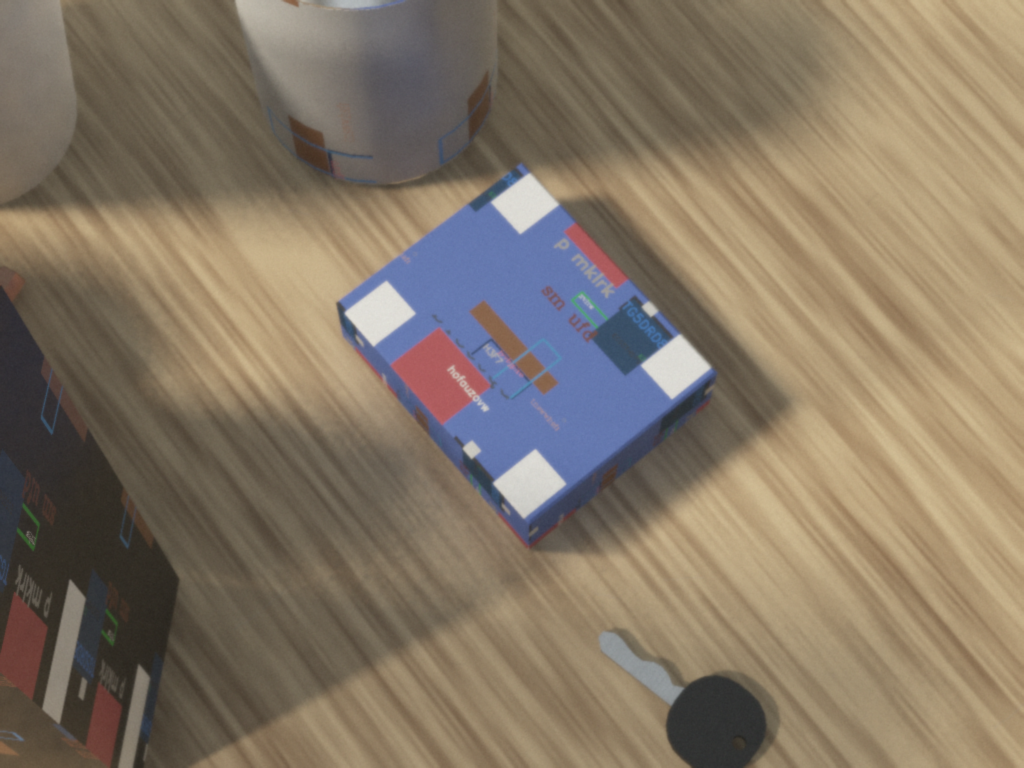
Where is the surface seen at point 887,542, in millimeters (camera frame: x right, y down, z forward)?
(107, 45, 566)

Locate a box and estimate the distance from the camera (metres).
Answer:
(526, 354), 0.556 metres

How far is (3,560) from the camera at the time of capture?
0.385m

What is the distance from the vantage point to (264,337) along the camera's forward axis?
0.587 metres

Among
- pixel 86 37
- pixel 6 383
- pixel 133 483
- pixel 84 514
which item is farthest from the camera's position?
pixel 86 37

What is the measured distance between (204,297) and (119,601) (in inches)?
5.12

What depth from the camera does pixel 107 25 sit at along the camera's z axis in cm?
62.4

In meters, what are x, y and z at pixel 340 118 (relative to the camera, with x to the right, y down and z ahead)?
(-0.049, -0.075, 0.561)

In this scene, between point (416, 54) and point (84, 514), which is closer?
point (84, 514)

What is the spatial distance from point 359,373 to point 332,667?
8.8 centimetres

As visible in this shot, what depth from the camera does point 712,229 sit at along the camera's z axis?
1.967 ft

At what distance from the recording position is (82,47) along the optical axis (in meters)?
0.621

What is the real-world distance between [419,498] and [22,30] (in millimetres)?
169

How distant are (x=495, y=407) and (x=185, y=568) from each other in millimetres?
100

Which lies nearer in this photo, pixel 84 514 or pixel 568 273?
pixel 84 514

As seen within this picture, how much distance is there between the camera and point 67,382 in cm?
58.2

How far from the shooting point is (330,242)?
0.598 m

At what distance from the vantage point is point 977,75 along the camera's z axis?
0.618m
